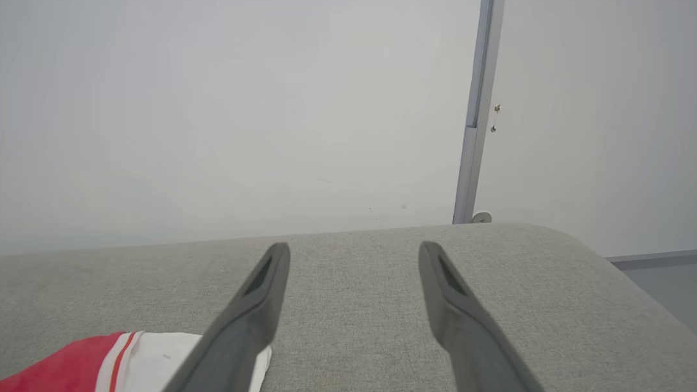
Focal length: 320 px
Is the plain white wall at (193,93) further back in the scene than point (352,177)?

No

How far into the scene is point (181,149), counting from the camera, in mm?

517

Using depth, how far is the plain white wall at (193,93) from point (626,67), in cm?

76.4

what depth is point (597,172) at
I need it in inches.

26.8

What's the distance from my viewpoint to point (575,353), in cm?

26.3

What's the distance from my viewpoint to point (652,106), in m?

0.622

